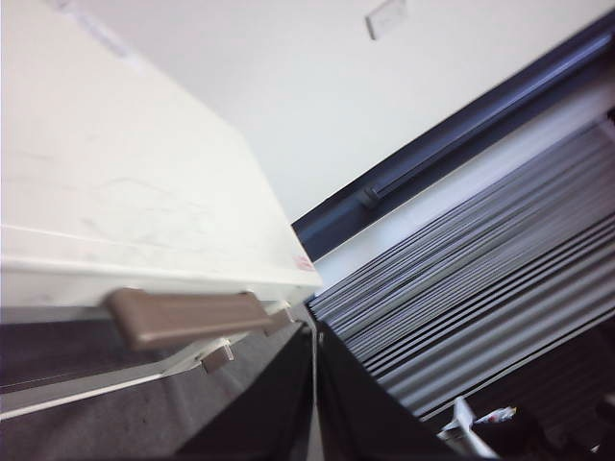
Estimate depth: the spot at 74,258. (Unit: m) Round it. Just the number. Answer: 0.16
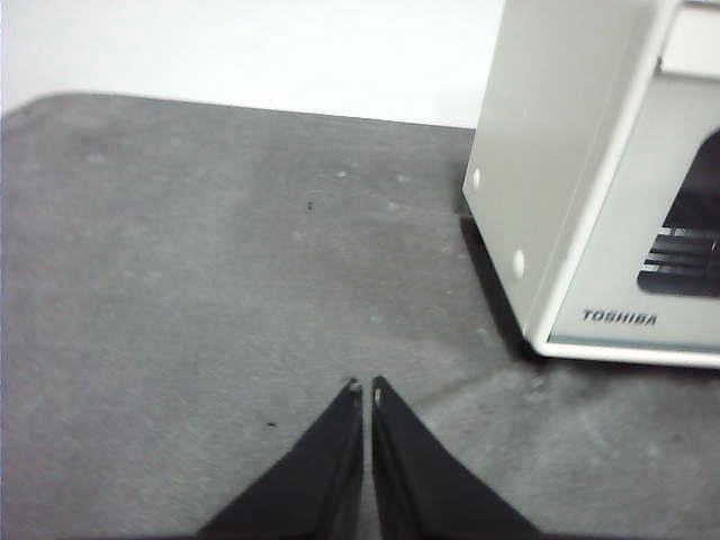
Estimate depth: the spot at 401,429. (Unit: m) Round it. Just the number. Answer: 0.09
